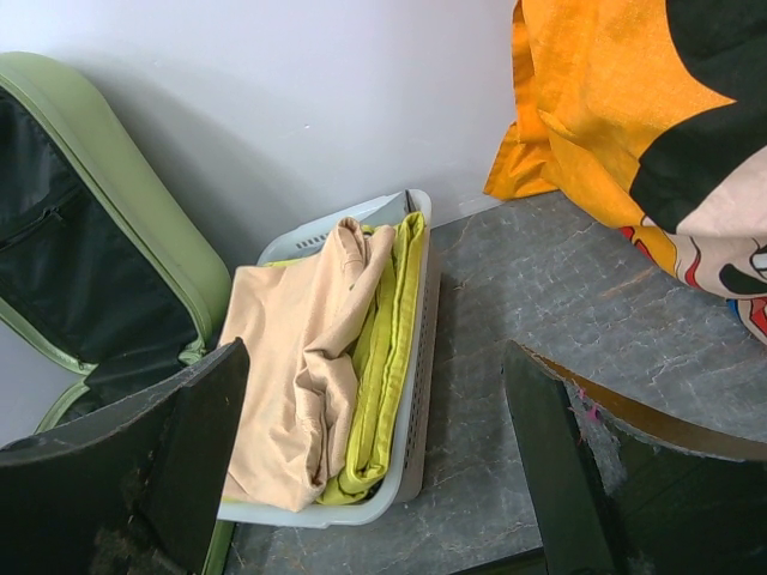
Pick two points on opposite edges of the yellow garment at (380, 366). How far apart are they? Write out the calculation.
Actual size ≈ 26.7 cm
Edges: (348, 502), (418, 212)
Size in the image = √((418 - 348)² + (502 - 212)²) = 298 px
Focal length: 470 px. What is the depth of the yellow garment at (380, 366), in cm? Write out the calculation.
Distance from the camera = focal length · actual size / size in the image = 470 · 26.7 / 298 = 42.1 cm
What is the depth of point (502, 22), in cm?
43.9
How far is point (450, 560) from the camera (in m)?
0.397
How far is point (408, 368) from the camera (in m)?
0.394
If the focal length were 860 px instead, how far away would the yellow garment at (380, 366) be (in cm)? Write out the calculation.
Distance from the camera = focal length · actual size / size in the image = 860 · 26.7 / 298 = 77.1 cm
